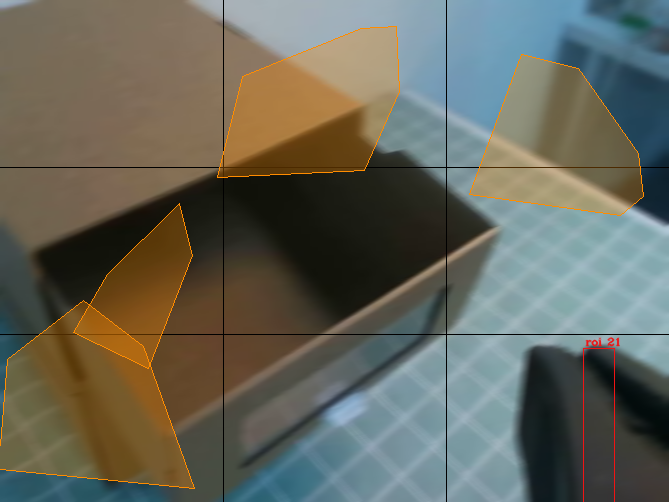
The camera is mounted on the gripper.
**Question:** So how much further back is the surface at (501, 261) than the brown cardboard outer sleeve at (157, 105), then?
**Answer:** The surface at (501, 261) is farther by 0.289 m.

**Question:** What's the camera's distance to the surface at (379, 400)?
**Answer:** Estimated at 0.634 m.

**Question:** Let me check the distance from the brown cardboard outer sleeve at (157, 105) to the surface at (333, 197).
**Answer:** Close to 0.161 m.

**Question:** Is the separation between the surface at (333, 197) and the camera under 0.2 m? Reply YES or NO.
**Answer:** NO

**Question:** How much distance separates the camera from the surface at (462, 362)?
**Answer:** Maybe 0.670 m.

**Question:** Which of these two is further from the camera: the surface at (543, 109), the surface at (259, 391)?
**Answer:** the surface at (543, 109)

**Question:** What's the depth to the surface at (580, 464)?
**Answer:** It's 0.078 m away.

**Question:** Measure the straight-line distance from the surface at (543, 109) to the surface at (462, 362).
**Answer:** I get 0.970 m.

